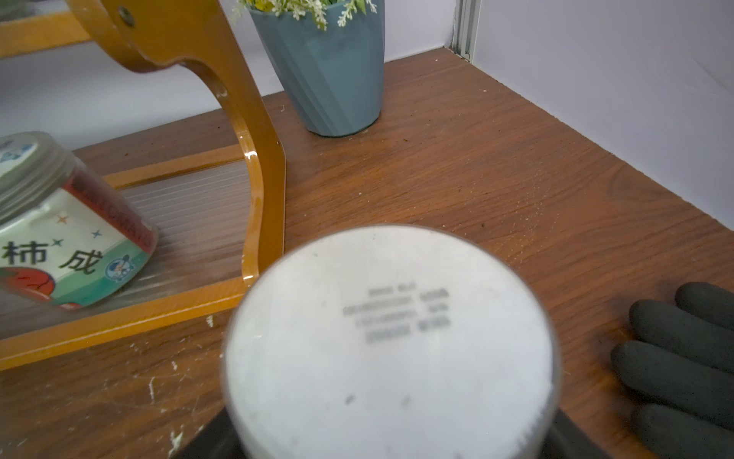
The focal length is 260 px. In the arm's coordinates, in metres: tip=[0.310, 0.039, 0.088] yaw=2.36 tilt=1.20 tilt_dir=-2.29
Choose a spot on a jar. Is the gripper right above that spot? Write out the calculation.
Jar: pixel (77, 241)
Spot straight below the gripper: (397, 414)
Error right in the image ≈ -0.201 m
Error up in the image ≈ 0.081 m
Image right, in the arm's axes = (cos(yaw), sin(yaw)) = (cos(2.36), sin(2.36)) = (-0.710, 0.704)
Image up, in the arm's axes = (-sin(yaw), cos(yaw)) = (-0.704, -0.710)
Move = error right · image right + error up · image up = -0.201 · (-0.710, 0.704) + 0.081 · (-0.704, -0.710) = (0.086, -0.199) m
Target = tip + move = (0.310, 0.039) + (0.086, -0.199) = (0.396, -0.160) m
Length of the move = √(0.086² + (-0.199)²) = 0.217 m
Lined up (within 0.02 m)? 0.217 ≥ 0.02, so no
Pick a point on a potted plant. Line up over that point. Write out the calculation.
Potted plant: pixel (327, 51)
Spot straight below the gripper: (397, 414)
Error right in the image ≈ -0.046 m
Error up in the image ≈ 0.252 m
Image right, in the arm's axes = (cos(yaw), sin(yaw)) = (cos(2.36), sin(2.36)) = (-0.710, 0.704)
Image up, in the arm's axes = (-sin(yaw), cos(yaw)) = (-0.704, -0.710)
Move = error right · image right + error up · image up = -0.046 · (-0.710, 0.704) + 0.252 · (-0.704, -0.710) = (-0.145, -0.211) m
Target = tip + move = (0.310, 0.039) + (-0.145, -0.211) = (0.165, -0.172) m
Length of the move = √((-0.145)² + (-0.211)²) = 0.256 m
Lined up to begin with (within 0.02 m)? 0.256 ≥ 0.02, so no
